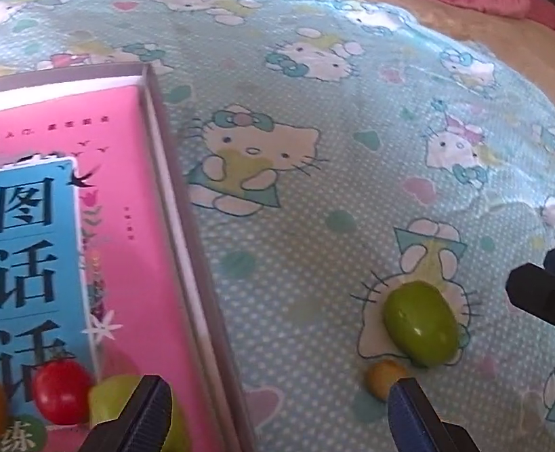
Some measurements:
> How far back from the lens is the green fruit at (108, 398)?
14.5 centimetres
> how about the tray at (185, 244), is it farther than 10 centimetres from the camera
yes
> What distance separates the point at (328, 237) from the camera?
27.3 centimetres
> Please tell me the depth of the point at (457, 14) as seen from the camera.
72.7 centimetres
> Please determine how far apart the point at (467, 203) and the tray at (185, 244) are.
25.1 centimetres
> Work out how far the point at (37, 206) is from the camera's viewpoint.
22.1 centimetres
